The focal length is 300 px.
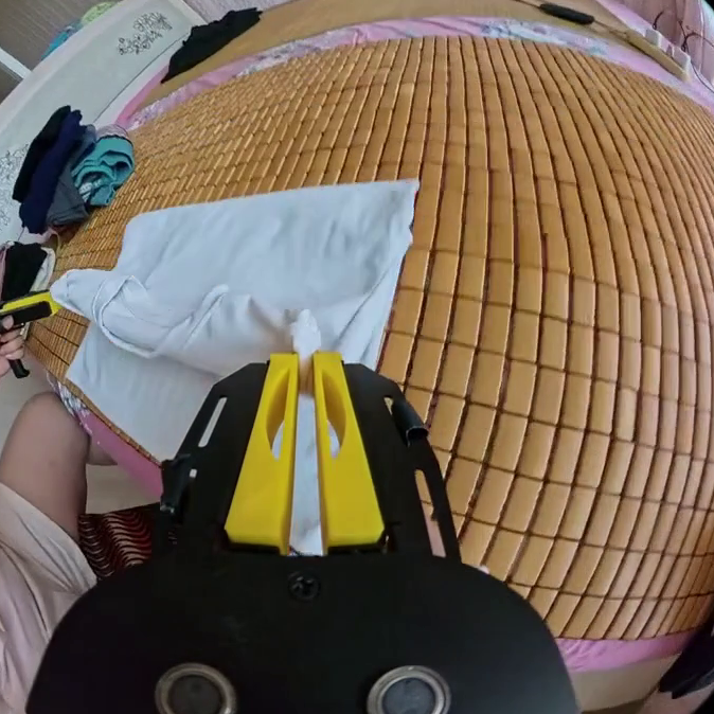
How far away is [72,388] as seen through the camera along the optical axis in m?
0.357

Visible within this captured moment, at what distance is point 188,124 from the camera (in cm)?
50.0

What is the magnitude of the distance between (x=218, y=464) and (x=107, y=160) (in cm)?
85.5

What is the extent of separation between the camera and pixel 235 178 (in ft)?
1.215

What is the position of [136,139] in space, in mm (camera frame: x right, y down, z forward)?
(-663, -698, 607)

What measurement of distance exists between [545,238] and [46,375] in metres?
0.896

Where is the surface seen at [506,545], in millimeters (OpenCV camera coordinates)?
(117, 137, 185)

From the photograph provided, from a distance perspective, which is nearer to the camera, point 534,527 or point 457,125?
point 534,527

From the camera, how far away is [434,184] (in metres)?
0.277

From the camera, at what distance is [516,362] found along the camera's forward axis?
0.710 feet

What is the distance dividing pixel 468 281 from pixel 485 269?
0.064 ft

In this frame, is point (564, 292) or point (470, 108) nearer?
point (564, 292)

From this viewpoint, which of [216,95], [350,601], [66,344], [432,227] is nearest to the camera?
[350,601]

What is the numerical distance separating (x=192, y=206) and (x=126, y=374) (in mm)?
271

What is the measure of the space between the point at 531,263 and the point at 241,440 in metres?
0.262

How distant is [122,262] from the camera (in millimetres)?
381

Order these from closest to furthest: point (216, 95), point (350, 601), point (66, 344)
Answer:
point (350, 601)
point (66, 344)
point (216, 95)

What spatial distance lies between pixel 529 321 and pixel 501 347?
0.033 meters

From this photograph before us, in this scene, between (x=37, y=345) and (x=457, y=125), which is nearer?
(x=457, y=125)

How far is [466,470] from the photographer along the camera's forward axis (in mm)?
207

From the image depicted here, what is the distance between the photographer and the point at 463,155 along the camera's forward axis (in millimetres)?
280

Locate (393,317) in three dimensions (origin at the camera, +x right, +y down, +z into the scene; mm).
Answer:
(31, -33, 250)

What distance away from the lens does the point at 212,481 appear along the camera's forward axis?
63 millimetres
